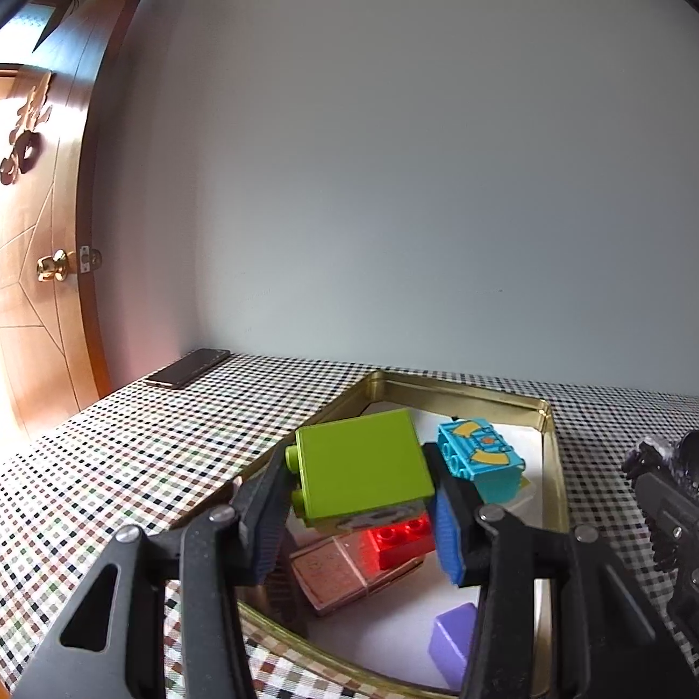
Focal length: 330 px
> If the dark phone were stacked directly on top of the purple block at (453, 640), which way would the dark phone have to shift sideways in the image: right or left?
Right.
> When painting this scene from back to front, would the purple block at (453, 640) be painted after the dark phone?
Yes.
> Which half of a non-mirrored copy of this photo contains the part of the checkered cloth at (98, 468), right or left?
Left.
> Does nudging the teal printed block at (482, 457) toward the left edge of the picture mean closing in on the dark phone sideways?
Yes.
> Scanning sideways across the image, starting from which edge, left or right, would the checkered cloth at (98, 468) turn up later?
Right.
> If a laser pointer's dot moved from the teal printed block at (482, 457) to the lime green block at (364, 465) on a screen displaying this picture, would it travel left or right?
Left.
